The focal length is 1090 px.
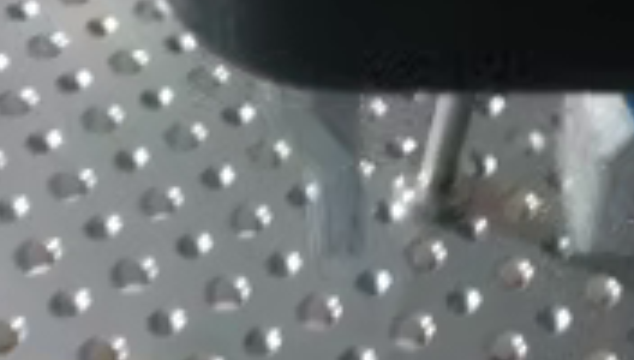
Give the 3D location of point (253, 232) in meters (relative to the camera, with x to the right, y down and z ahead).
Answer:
(-0.014, 0.012, 0.244)

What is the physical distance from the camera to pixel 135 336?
0.738ft

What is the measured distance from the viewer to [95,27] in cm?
28.3

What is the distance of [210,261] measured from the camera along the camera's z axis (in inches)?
9.37

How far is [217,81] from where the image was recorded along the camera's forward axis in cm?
27.4

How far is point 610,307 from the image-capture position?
9.39 inches

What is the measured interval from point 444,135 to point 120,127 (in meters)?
0.08

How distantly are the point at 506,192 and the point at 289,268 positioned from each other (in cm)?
5.6

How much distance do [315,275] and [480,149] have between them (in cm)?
5.6

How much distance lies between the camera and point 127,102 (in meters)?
0.27

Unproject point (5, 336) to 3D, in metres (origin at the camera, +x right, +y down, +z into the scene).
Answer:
(-0.062, 0.031, 0.224)

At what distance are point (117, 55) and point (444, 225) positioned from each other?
0.09 metres

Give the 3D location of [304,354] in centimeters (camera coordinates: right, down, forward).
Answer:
(-0.3, 3.6, 22.5)

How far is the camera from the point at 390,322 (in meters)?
0.23

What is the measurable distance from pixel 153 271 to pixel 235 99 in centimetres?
5.4

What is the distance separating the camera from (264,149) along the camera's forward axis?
0.26 metres

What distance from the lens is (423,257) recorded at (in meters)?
0.24

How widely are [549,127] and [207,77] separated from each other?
3.41 inches
